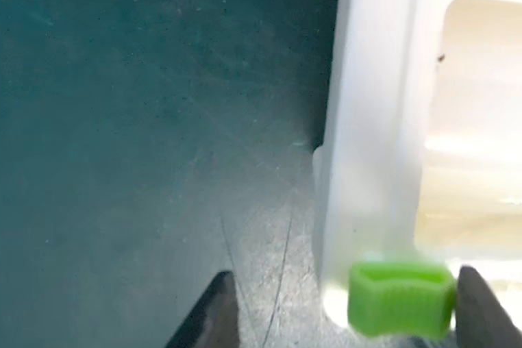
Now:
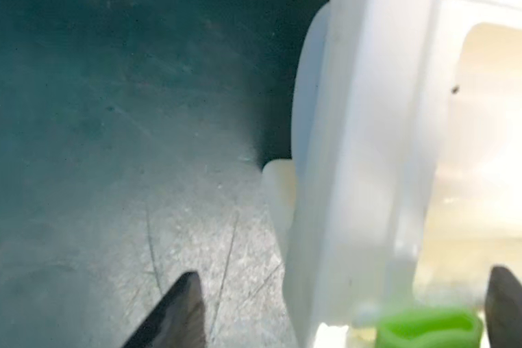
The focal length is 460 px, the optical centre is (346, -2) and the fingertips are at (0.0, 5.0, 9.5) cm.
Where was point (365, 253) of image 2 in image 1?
[365, 205]
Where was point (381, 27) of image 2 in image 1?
[366, 5]
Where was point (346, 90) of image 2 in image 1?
[341, 63]
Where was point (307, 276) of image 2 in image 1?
[325, 228]
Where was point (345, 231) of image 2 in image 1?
[345, 185]
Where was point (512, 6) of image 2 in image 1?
out of view
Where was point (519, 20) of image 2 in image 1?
out of view
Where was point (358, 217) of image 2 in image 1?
[355, 173]
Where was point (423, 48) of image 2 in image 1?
[407, 22]
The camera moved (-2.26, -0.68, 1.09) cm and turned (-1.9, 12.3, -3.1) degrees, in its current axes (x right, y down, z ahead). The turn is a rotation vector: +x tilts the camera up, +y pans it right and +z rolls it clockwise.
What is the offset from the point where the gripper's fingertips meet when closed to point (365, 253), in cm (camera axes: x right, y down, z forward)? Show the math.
Same point in image 1: (365, 205)
Lens distortion: small
With the camera's turn undone = (365, 205) rotated by (1.9, -12.3, 3.1) degrees = (255, 188)
Disparity in x = 255 - 365 = -110 px
Pixels from centre = 255 - 346 = -91 px
Depth = (focal length × move right - pixels from centre × move ahead) / disparity = (460 × (-2.26) - (-91) × 1.09) / (-110) = (-1039.6 - (-99.19)) / (-110) = -940.41 / (-110) = 8.5 cm
Right of the camera ≈ 0.4 cm
Down from the camera ≈ 4.4 cm
From the fingertips = (right, down, depth) - fingertips = (0.4, 4.4, 8.5) - (0.0, 5.0, 9.5) = (0.4, -0.6, -1.0) cm
Between the fingers? yes
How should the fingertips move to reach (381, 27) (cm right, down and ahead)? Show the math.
Same point in image 1: (366, 5)
Lens distortion: small
With the camera's turn undone = (366, 5) rotated by (1.9, -12.3, 3.1) degrees = (266, -12)
Disparity in x = 266 - 381 = -115 px
Pixels from centre = 266 - 346 = -80 px
Depth = (focal length × move right - pixels from centre × move ahead) / disparity = (460 × (-2.26) - (-80) × 1.09) / (-115) = (-1039.6 - (-87.2)) / (-115) = -952.4 / (-115) = 8.3 cm
Right of the camera = (x - centre x) × depth / focal length = (381 - 346) × 8.3 / 460 = 0.6 cm
Down from the camera = (y - centre y) × depth / focal length = (27 - (-2)) × 8.3 / 460 = 0.5 cm
From the fingertips = (right, down, depth) - fingertips = (0.6, 0.5, 8.3) - (0.0, 5.0, 9.5) = (0.6, -4.5, -1.2) cm
Between the fingers? no
